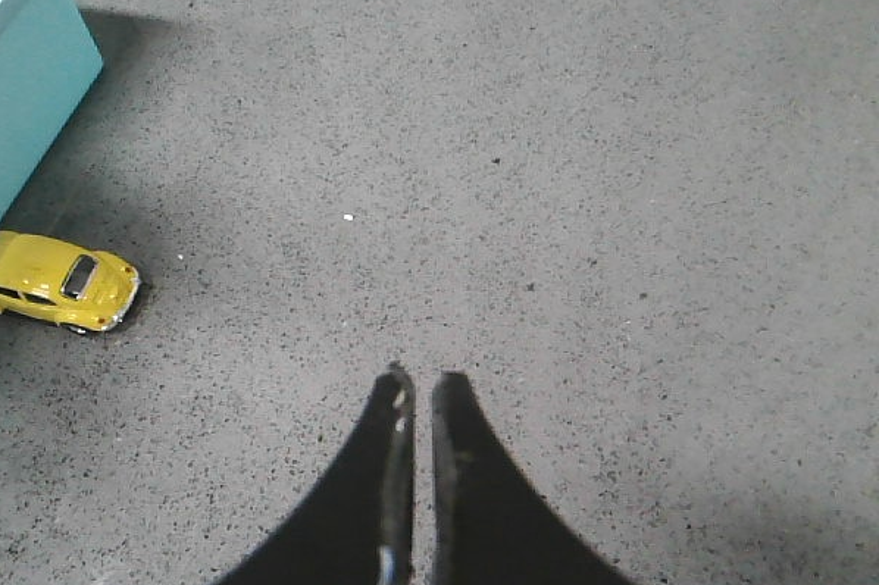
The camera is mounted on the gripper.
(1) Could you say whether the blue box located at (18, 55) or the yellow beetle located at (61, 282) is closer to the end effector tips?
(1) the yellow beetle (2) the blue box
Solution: 1
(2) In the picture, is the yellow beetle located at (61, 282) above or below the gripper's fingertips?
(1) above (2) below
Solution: 1
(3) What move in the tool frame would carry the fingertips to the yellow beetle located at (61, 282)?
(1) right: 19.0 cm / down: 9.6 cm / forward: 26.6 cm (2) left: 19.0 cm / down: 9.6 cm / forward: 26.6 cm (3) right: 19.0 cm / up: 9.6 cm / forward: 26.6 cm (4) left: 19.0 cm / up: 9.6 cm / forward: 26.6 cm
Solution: 2
